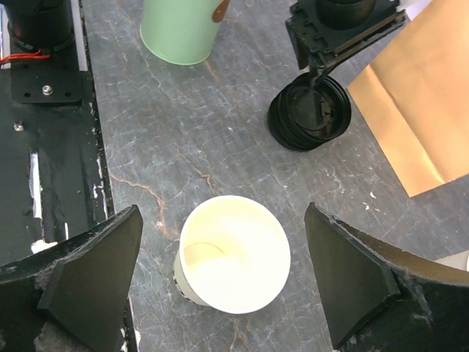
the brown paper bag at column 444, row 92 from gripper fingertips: 16.0 inches
